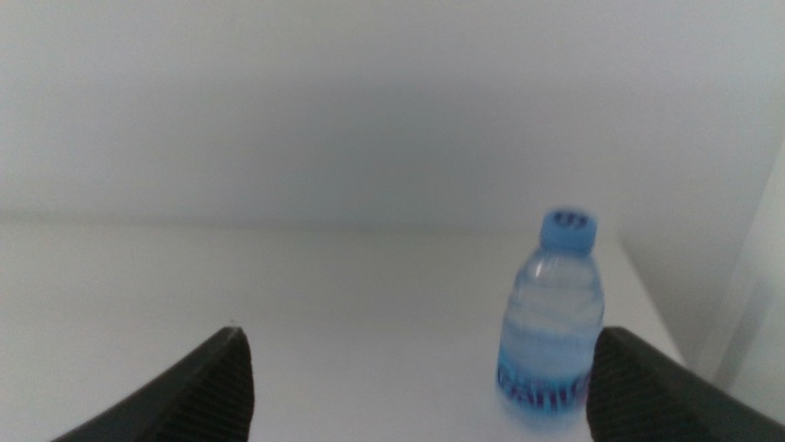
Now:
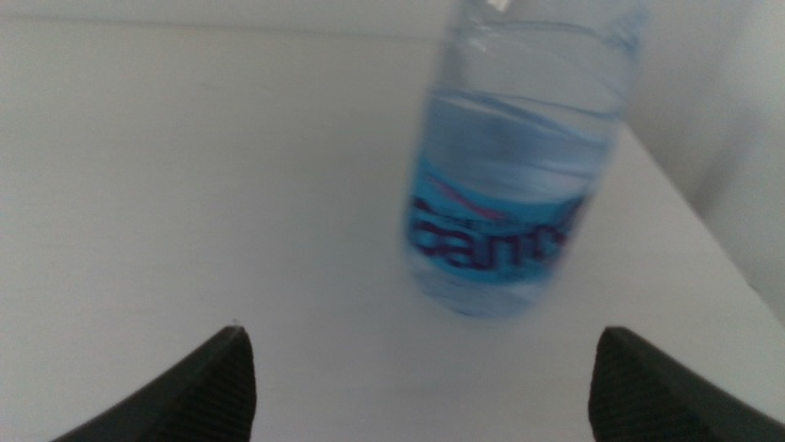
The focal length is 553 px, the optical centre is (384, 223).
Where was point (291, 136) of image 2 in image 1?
[427, 309]
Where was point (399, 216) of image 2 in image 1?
[493, 367]
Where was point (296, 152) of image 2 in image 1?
[431, 321]
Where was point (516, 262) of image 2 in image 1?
[554, 406]
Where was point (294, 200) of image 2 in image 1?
[432, 355]
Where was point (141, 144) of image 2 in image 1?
[344, 315]
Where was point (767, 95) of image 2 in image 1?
[776, 271]
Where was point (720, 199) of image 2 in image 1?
[753, 346]
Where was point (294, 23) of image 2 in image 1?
[426, 222]
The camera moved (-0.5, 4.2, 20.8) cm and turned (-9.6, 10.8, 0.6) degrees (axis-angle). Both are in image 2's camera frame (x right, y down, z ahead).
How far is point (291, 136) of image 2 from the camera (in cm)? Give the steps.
Same point in image 1: (427, 309)
Lens distortion: small
Corrected for the turn = (427, 309) rotated by (9.6, -10.8, -0.6) degrees = (323, 216)
Parallax in y = 216 − 136 = 80 px
Pixels from centre = 216 − 223 = -7 px
Depth = (focal length × move down − pixels from centre × move ahead) ÷ parallax = (553 × 4.2 − (-7) × 20.8) ÷ 80 = (2322.6 − (-145.6)) ÷ 80 = 2468.2 ÷ 80 = 30.9 cm
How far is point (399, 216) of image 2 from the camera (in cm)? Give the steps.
Same point in image 1: (493, 367)
Lens distortion: small
Corrected for the turn = (493, 367) rotated by (9.6, -10.8, -0.6) degrees = (387, 269)
Parallax in y = 269 − 216 = 53 px
Pixels from centre = 269 − 223 = 46 px
Depth = (focal length × move down − pixels from centre × move ahead) ÷ parallax = (553 × 4.2 − 46 × 20.8) ÷ 53 = (2322.6 − 956.8) ÷ 53 = 1365.8 ÷ 53 = 25.8 cm
